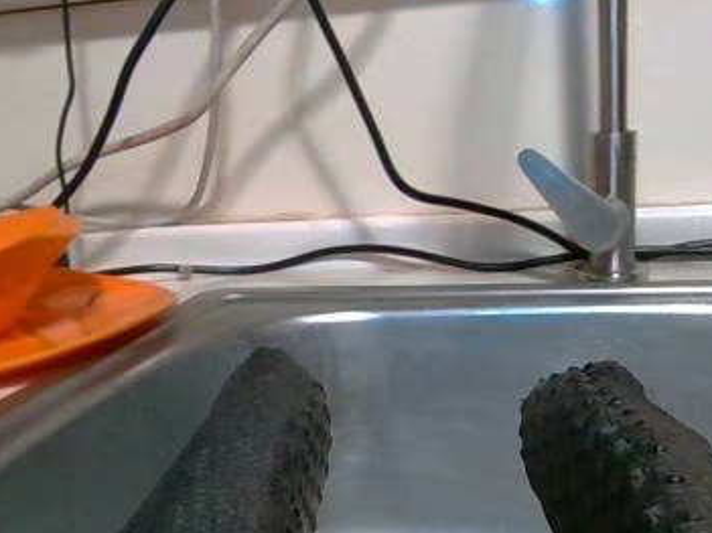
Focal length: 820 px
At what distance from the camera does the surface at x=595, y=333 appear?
444mm
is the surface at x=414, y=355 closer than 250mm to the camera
no
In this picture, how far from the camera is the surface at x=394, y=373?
470mm
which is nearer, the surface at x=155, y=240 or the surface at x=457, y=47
the surface at x=457, y=47
